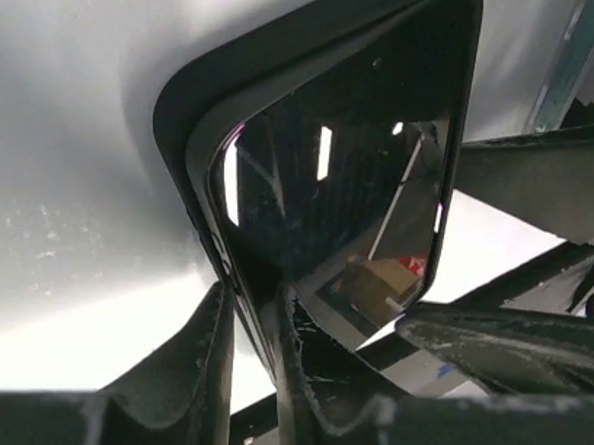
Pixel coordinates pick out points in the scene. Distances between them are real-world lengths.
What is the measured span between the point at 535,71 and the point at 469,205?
6.2 cm

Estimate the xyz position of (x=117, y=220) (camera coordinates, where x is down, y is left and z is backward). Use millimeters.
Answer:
(0, 40, -125)

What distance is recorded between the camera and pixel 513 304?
364 millimetres

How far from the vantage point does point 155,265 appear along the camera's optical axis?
0.144 metres

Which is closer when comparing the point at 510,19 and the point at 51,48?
the point at 51,48

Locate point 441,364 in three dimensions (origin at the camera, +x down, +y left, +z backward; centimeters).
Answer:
(9.1, -9.2, -36.9)

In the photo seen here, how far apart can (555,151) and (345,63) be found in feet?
0.284

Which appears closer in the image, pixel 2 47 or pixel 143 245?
pixel 2 47

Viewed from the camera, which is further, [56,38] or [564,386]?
[564,386]

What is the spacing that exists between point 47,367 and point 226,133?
0.090 metres

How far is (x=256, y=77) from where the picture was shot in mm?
107

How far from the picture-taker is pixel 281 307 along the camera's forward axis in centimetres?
12.0

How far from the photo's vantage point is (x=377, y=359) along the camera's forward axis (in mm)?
310

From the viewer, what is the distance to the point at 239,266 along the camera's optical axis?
13.3cm

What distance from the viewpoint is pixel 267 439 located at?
11.56 inches

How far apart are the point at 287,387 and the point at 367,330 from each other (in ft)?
0.408

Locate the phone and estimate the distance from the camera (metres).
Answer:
(342,179), 0.136 metres

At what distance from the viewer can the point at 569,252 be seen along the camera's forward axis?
372mm
